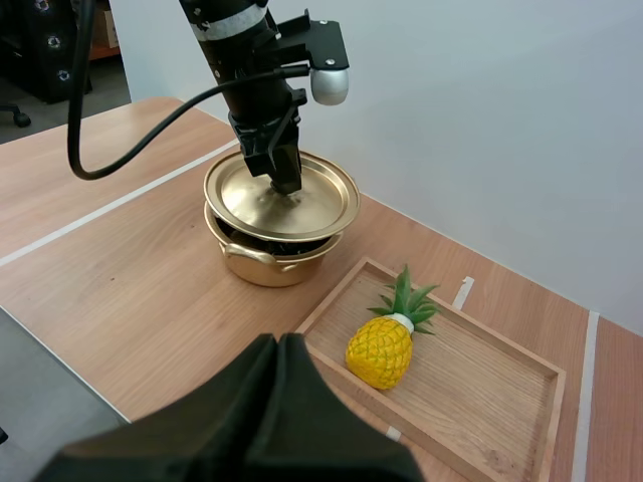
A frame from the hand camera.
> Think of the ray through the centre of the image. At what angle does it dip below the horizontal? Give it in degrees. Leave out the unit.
43
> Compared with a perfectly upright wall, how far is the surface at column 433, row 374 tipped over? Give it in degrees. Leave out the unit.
89
